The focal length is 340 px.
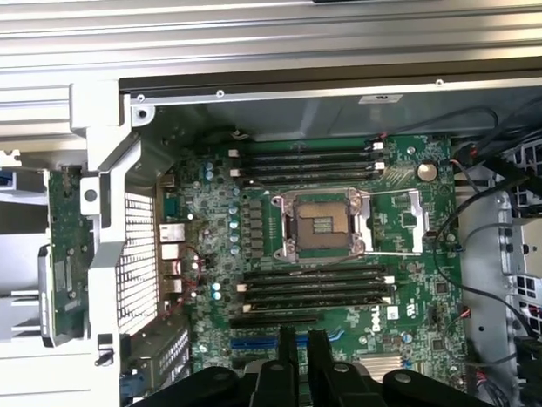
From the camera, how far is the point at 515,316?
1.141 ft

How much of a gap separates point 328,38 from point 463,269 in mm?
294

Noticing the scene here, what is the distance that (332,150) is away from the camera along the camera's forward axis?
361mm

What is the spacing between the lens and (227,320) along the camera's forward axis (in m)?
0.353

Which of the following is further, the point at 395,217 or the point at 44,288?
the point at 395,217

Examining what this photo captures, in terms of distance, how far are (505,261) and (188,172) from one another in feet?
1.141

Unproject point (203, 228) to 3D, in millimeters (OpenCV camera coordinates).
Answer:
(-70, 27, 358)

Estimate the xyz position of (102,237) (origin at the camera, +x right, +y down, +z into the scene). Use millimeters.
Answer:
(-110, 22, 223)

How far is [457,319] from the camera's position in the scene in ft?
1.093

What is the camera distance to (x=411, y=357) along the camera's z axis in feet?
1.137

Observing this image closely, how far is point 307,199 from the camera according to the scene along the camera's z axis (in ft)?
1.176

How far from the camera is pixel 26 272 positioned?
14.64 inches

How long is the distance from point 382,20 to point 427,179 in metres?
0.192

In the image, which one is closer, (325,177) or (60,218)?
(60,218)

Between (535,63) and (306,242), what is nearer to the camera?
(535,63)

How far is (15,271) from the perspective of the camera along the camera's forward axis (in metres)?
0.372

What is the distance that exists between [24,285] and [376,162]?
0.400 metres

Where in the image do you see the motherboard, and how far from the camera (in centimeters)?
[412, 205], 31.1 centimeters
